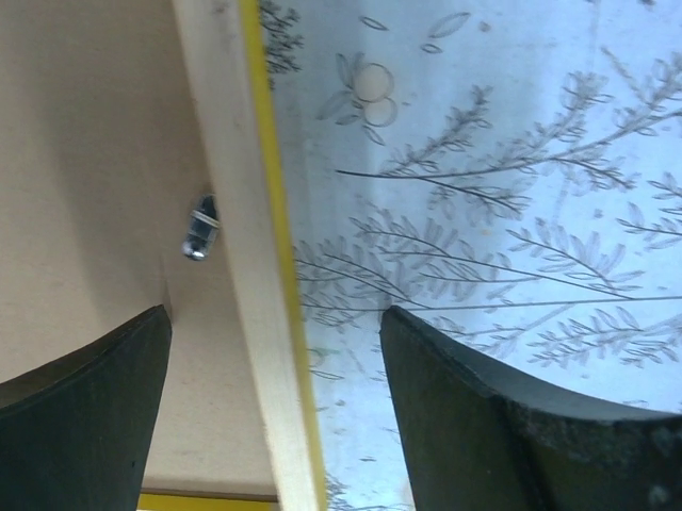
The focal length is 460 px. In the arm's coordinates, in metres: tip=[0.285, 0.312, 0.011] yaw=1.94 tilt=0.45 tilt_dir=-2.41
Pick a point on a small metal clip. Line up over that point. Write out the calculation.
Small metal clip: pixel (205, 224)
Spot straight below the gripper: (274, 317)
Gap right in the image ≈ -0.021 m
Gap up in the image ≈ 0.031 m
Image right, in the arm's axes = (cos(yaw), sin(yaw)) = (cos(1.94), sin(1.94)) = (-0.361, 0.933)
Image up, in the arm's axes = (-sin(yaw), cos(yaw)) = (-0.933, -0.361)
Move = gap right × image right + gap up × image up = -0.021 × (-0.361, 0.933) + 0.031 × (-0.933, -0.361) = (-0.021, -0.031) m
Target = tip + move = (0.285, 0.312) + (-0.021, -0.031) = (0.264, 0.281) m
Distance to move = √((-0.021)² + (-0.031)²) = 0.037 m
Lined up already (within 0.02 m)? 0.037 ≥ 0.02, so no
